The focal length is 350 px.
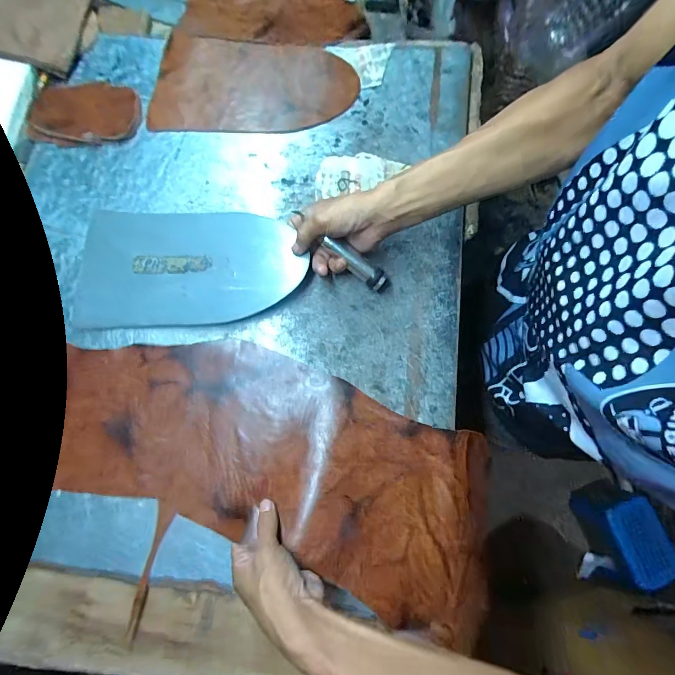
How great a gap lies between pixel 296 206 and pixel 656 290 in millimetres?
407

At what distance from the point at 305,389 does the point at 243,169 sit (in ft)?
1.080

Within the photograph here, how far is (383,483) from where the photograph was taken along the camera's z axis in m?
0.394

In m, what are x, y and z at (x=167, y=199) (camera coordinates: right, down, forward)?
(-0.239, -0.194, 0.497)

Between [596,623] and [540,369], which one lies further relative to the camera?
[596,623]

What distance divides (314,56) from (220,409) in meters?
0.530

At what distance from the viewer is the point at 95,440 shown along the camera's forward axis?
1.397 feet

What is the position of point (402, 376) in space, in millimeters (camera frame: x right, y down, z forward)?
(81, 49, 437)

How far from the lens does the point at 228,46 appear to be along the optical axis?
54.7 cm

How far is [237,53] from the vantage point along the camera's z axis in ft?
1.778

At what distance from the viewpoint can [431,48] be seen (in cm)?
52.7

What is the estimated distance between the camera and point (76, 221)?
49.1 centimetres

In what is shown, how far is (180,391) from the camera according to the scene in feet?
1.433

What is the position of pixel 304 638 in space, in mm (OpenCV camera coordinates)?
(-26, 237, 278)

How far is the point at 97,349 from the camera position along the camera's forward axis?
1.470 ft

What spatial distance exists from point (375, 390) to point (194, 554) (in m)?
0.274

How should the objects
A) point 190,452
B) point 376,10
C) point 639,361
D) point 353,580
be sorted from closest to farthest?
1. point 639,361
2. point 353,580
3. point 190,452
4. point 376,10

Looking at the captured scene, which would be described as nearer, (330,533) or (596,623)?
(330,533)

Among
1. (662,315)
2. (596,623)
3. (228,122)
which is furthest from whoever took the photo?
(596,623)

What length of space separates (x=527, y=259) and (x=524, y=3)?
1676mm

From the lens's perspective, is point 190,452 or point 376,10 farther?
point 376,10

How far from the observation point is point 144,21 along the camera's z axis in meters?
0.584

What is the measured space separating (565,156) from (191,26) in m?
0.600
